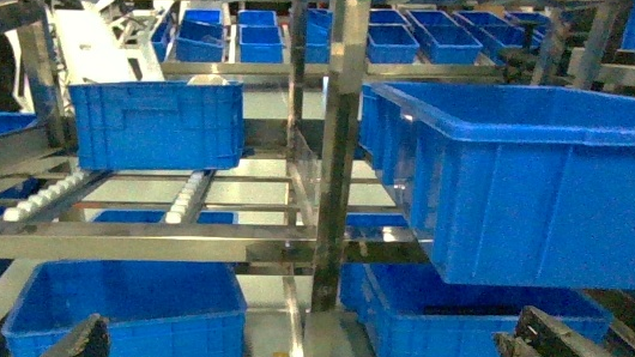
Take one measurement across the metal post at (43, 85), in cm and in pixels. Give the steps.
Physical size: about 29.7 cm
Edges: (33, 24), (53, 145)
Size in pixels = sqrt((53 - 33)^2 + (145 - 24)^2) = 123 px
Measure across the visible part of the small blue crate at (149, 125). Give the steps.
Physical size: about 31.5 cm
Edges: (77, 125), (242, 125)
Size in pixels = 242 - 77 = 165 px
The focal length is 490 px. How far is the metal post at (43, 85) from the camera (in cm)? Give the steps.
Depth = focal length * physical size / size in pixels = 490 * 29.7 / 123 = 118.3 cm
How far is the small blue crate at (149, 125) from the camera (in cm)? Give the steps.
Depth = focal length * physical size / size in pixels = 490 * 31.5 / 165 = 93.5 cm
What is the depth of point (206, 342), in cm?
88.4
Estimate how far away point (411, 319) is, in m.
0.884
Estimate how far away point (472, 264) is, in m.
0.501
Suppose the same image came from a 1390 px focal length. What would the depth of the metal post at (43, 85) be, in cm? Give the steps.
Depth = focal length * physical size / size in pixels = 1390 * 29.7 / 123 = 335.6 cm
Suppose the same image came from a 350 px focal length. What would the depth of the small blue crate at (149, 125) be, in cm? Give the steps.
Depth = focal length * physical size / size in pixels = 350 * 31.5 / 165 = 66.8 cm
